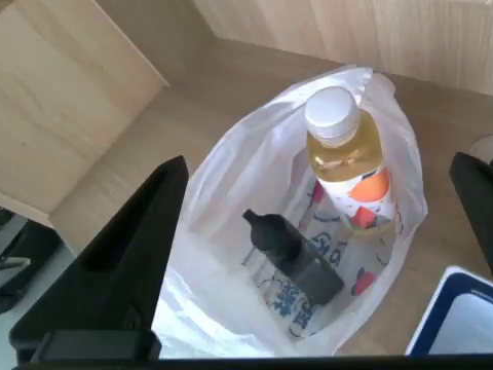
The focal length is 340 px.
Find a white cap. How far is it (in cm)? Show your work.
Position in the image: (330, 107)
Edge pixels: (326, 89), (338, 144)
Size in the image = sqrt((338 - 326)^2 + (144 - 89)^2) = 56 px
Physical size: about 4.3 cm
Depth = focal length * physical size / size in the image = 340 * 4.3 / 56 = 26.1 cm
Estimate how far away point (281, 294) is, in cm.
37.9
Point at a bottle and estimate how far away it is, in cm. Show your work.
Position in the image: (344, 145)
Edge pixels: (314, 171), (381, 152)
Size in the image = sqrt((381 - 314)^2 + (171 - 152)^2) = 70 px
Physical size: about 5.8 cm
Depth = focal length * physical size / size in the image = 340 * 5.8 / 70 = 28.2 cm
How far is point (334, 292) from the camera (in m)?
0.341
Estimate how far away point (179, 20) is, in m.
0.633
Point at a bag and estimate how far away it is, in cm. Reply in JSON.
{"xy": [234, 312], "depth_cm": 29.2}
